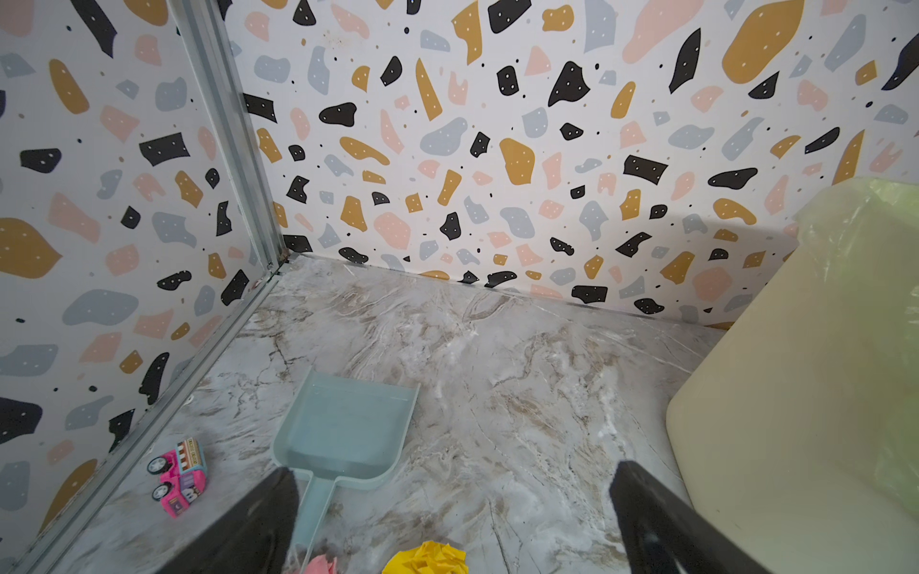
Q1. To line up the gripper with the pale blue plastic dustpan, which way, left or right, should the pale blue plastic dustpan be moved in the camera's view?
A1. Right

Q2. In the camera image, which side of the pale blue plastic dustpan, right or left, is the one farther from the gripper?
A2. Left

